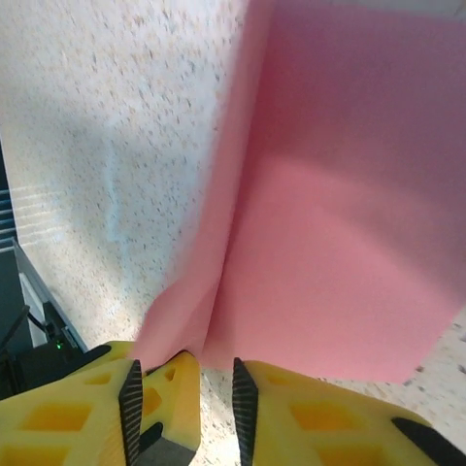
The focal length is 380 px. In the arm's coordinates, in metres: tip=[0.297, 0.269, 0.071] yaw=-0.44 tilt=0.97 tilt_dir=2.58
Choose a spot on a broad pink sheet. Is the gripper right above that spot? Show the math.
Broad pink sheet: at (353, 248)
Where the gripper would land: (345, 299)
Error right in the image ≈ 0.000 m
Error up in the image ≈ 0.019 m
Image right, in the arm's axes = (cos(yaw), sin(yaw)) = (cos(-0.44), sin(-0.44)) = (0.905, -0.426)
Image up, in the arm's axes = (-sin(yaw), cos(yaw)) = (0.426, 0.905)
Move = error right * image right + error up * image up = 0.000 * (0.905, -0.426) + 0.019 * (0.426, 0.905) = (0.008, 0.017) m
New position = tip + move = (0.297, 0.269) + (0.008, 0.017) = (0.305, 0.286) m
Length of the move = sqrt(0.008^2 + 0.017^2) = 0.019 m
Lined up (within 0.02 m)? 0.019 < 0.02, so yes
